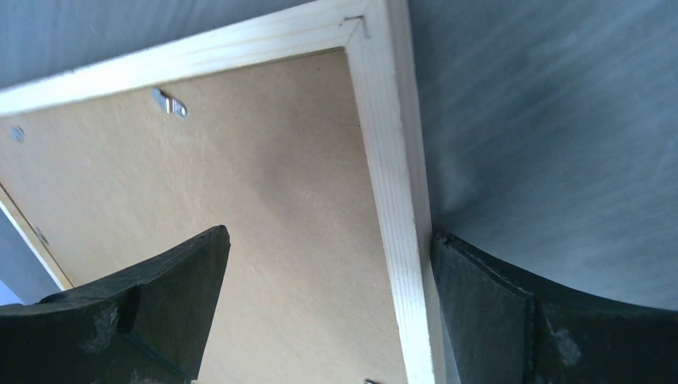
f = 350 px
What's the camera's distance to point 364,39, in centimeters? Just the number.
11.2
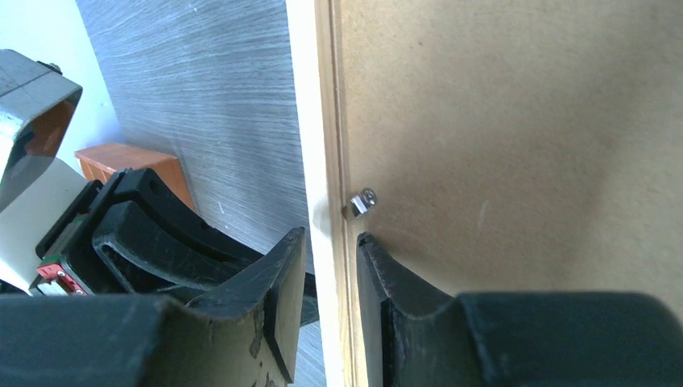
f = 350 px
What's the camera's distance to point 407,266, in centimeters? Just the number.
13.5
